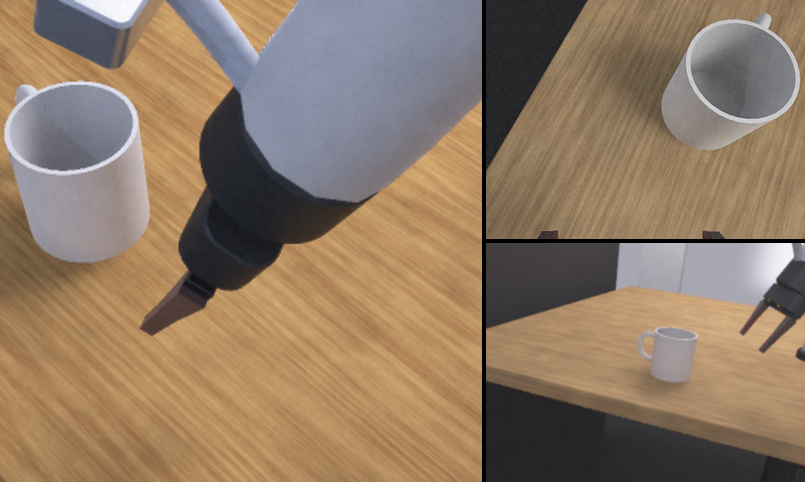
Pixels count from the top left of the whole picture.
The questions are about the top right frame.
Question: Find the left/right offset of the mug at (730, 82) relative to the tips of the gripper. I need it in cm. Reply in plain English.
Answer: The left-right offset of the mug at (730, 82) with respect to the end effector is 10.4 cm right.

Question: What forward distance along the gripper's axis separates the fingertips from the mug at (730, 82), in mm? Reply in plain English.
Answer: In the gripper's forward direction, the gap from the tips to the mug at (730, 82) measures 148 mm.

